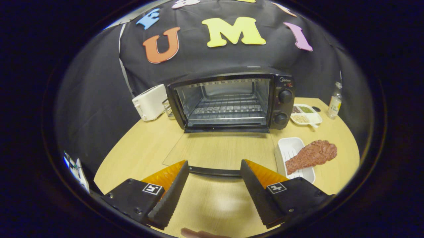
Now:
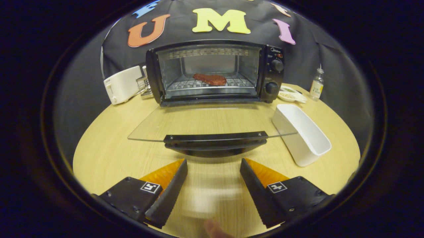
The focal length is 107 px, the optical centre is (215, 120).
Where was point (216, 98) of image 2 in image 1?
[230, 128]
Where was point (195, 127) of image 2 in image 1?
[210, 154]
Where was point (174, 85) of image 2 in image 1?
[196, 110]
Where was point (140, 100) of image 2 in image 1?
[167, 120]
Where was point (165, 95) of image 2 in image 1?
[188, 123]
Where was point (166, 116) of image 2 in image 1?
[189, 141]
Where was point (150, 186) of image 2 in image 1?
on the gripper
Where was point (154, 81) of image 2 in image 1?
[177, 113]
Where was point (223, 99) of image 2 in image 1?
[236, 129]
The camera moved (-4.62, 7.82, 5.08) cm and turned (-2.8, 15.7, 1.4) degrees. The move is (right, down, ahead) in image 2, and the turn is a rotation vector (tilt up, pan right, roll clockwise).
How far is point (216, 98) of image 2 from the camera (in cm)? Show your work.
In image 1: (230, 128)
Lens distortion: too large to triangulate
Depth by eye ≈ 27.2 cm
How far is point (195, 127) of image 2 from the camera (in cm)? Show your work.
In image 1: (210, 154)
Lens distortion: too large to triangulate
Depth by eye ≈ 22.3 cm
